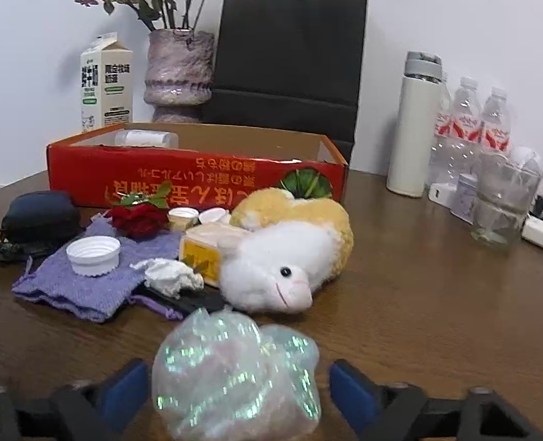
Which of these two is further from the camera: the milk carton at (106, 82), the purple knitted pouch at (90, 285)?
The milk carton.

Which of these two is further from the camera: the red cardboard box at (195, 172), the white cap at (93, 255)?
The red cardboard box.

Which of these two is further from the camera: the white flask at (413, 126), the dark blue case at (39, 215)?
The white flask.

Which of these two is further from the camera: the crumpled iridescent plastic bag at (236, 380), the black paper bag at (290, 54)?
The black paper bag.

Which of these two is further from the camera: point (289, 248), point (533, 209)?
Point (533, 209).

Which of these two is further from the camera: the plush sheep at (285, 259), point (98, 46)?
Point (98, 46).

